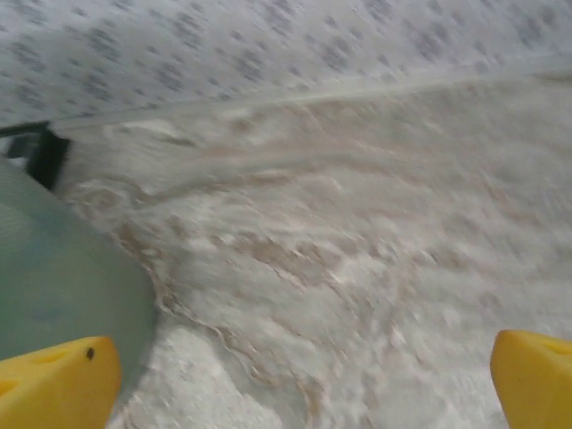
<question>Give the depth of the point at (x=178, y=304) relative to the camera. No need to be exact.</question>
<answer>42 centimeters</answer>
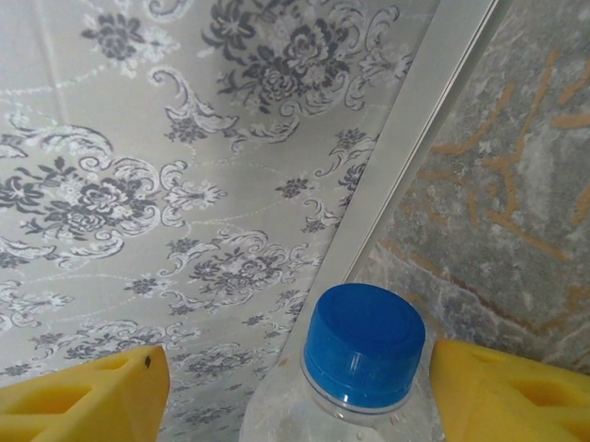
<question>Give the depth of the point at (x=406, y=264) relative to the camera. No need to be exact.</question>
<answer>12 centimeters</answer>
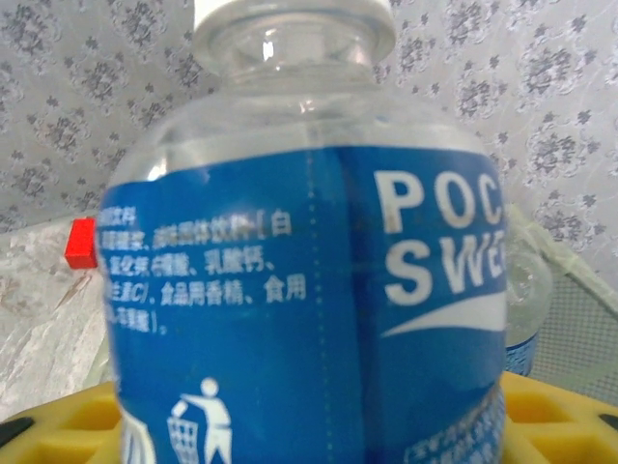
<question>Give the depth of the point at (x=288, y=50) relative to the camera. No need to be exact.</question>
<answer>7 centimeters</answer>
